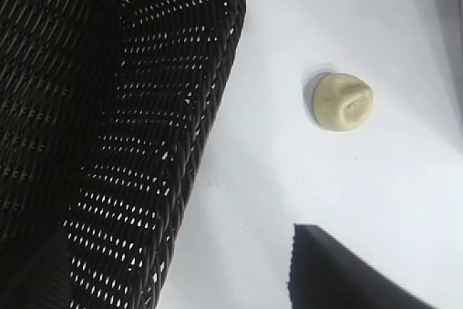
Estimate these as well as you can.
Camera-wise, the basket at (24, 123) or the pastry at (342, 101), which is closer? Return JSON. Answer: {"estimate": "basket"}
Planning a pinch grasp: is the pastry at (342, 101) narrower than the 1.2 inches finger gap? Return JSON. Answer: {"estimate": false}
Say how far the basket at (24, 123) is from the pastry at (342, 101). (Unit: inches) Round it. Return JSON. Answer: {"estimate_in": 11}
